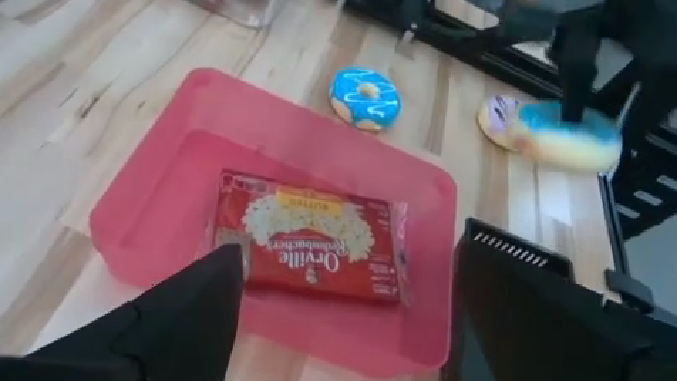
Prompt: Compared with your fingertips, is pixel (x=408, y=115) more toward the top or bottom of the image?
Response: Top.

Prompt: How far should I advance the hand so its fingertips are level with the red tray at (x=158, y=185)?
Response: 0.267 metres.

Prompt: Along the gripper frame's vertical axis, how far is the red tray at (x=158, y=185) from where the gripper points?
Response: Down 0.080 metres.

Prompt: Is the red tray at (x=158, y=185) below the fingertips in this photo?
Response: No.

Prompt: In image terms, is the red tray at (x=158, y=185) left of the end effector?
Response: Yes.

